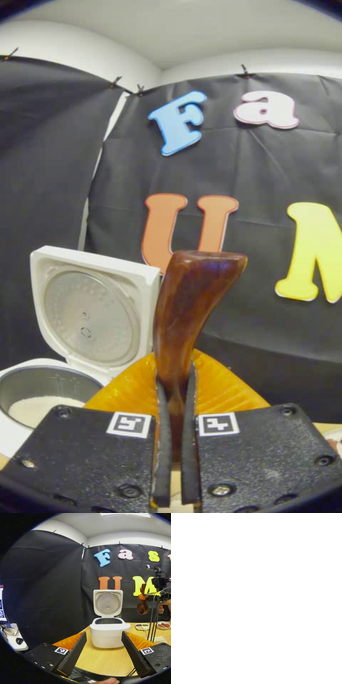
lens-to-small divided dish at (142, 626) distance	20.7 inches
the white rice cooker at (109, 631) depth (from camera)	12.8 inches
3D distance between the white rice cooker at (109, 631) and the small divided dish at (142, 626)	18.7 inches
